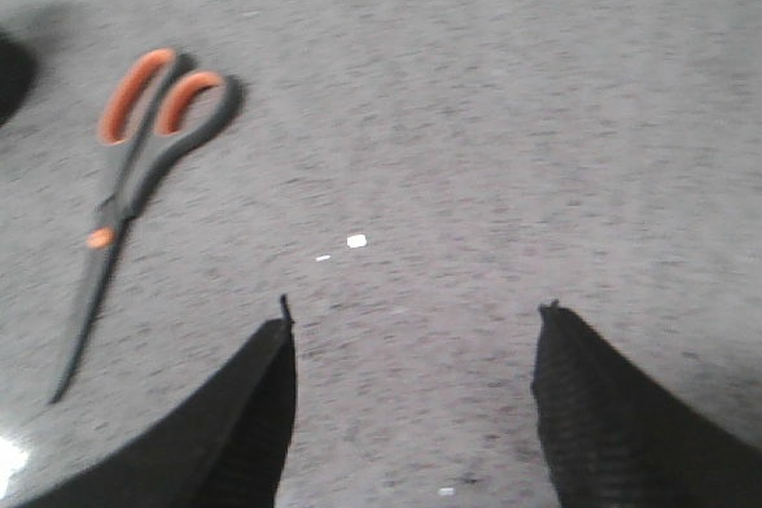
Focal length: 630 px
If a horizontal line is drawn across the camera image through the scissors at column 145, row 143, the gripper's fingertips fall below it.
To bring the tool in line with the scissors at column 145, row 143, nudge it left.
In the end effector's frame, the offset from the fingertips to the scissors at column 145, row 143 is 14.4 cm to the left, 2.7 cm down and 23.1 cm forward.
